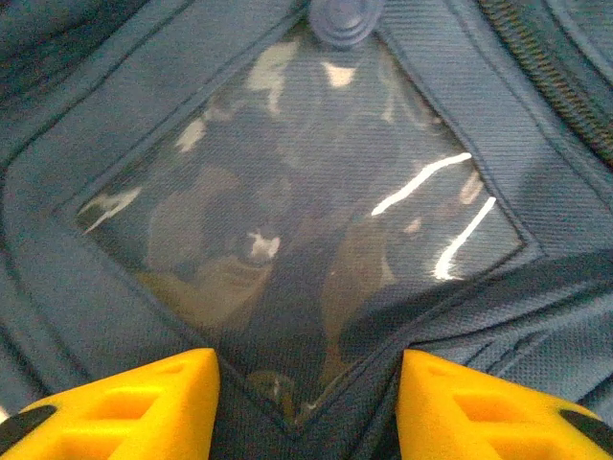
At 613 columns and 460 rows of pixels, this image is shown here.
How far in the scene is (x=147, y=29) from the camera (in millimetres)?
98

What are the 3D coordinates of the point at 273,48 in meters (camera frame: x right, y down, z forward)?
(-0.007, -0.049, 0.099)

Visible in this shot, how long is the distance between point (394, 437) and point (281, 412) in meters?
0.029

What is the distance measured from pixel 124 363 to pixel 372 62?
102 mm

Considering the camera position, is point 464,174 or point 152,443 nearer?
point 152,443

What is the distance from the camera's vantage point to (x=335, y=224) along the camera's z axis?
10.2cm

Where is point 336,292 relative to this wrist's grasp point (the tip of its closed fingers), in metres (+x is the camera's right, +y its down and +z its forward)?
(0.009, -0.018, 0.006)

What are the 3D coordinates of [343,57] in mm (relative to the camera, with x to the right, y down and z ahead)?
(11, -46, 99)

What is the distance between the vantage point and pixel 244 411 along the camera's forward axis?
95 mm

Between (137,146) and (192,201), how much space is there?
22 millimetres

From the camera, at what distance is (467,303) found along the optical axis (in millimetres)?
93

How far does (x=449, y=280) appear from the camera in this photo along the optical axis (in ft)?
0.313

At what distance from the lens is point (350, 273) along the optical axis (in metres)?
0.100

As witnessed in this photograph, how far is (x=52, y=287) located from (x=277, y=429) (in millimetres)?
70

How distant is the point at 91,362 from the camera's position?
98 mm

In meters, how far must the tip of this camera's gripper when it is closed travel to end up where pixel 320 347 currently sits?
0.008

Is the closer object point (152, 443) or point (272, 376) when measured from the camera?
point (152, 443)

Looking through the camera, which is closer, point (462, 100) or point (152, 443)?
point (152, 443)

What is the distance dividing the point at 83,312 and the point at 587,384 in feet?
0.414

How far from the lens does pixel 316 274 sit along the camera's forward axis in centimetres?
10.1

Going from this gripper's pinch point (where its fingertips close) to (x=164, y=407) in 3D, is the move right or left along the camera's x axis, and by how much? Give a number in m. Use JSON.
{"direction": "left", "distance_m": 0.025}

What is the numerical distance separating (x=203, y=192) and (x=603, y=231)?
99mm

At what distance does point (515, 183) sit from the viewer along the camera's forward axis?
0.317 ft

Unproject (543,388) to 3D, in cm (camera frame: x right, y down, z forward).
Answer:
(5.7, 3.6, 8.7)
